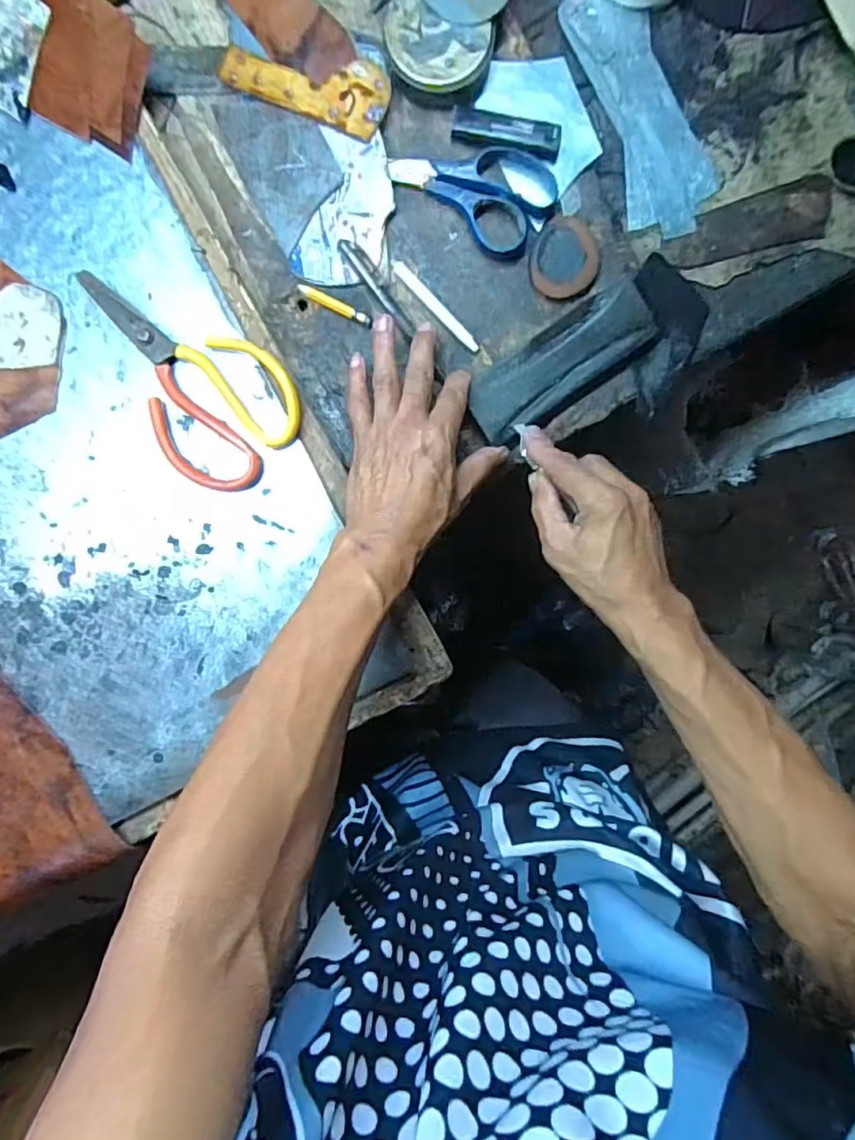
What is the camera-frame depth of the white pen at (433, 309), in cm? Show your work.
Edges: (391, 263), (479, 350)
Real size across the line of sight: about 9.3 cm
Apparent size = sqrt((479 - 391)^2 + (350 - 263)^2) = 124 px
Focal length: about 580 px
Depth = focal length * real size / apparent size = 580 * 9.3 / 124 = 43.5 cm
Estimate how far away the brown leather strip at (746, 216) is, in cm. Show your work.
Edges: (660, 245), (831, 204)
Real size across the line of sight: about 13.9 cm
Apparent size = sqrt((831 - 660)^2 + (245 - 204)^2) = 176 px
Depth = focal length * real size / apparent size = 580 * 13.9 / 176 = 45.8 cm
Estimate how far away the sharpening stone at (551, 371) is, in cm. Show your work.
Edges: (476, 425), (646, 304)
Real size across the line of sight: about 15.6 cm
Apparent size = sqrt((646 - 476)^2 + (425 - 304)^2) = 209 px
Depth = focal length * real size / apparent size = 580 * 15.6 / 209 = 43.3 cm
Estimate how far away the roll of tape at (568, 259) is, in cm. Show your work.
Edges: (560, 215), (560, 302)
Real size across the line of sight: about 6.6 cm
Apparent size = 302 - 215 = 87 px
Depth = focal length * real size / apparent size = 580 * 6.6 / 87 = 44.0 cm
